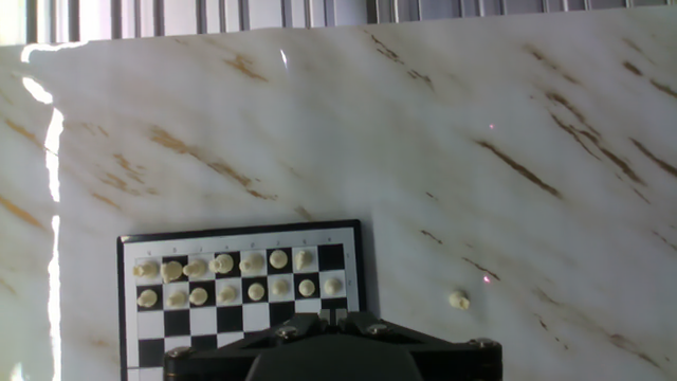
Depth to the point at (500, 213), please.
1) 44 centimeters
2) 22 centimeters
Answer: 1)
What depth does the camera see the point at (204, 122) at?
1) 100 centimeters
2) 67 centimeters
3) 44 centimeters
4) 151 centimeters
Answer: 3)
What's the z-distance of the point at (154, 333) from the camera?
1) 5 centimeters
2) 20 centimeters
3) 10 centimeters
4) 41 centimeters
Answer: 4)
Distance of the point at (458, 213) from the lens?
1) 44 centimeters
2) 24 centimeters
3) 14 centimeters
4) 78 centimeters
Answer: 1)
